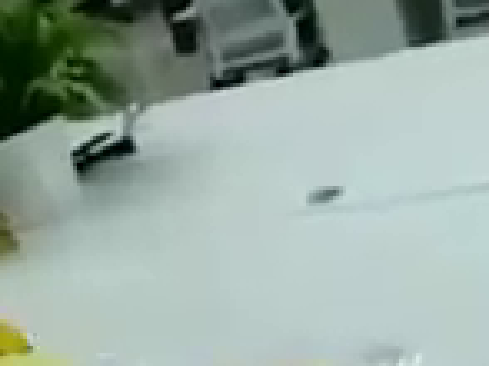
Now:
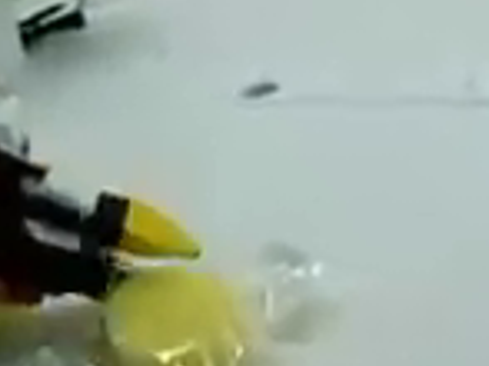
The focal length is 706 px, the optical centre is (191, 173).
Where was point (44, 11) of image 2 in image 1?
[94, 139]
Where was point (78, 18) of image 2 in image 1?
[127, 144]
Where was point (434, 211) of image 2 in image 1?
out of view
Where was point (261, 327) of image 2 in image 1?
out of view
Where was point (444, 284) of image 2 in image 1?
out of view
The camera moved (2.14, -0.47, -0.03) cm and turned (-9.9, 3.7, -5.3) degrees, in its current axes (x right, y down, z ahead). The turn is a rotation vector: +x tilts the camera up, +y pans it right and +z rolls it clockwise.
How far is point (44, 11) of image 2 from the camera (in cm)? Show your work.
In image 1: (94, 139)
Lens distortion: too large to triangulate
Depth ~ 115.2 cm
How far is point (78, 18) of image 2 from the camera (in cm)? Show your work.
In image 1: (127, 144)
Lens distortion: small
Without the rotation = (127, 144) rotated by (9.9, -3.7, 5.3) degrees = (87, 11)
Disparity in x = 87 - 78 = 9 px, too small to triangulate
Depth ~ 111.4 cm
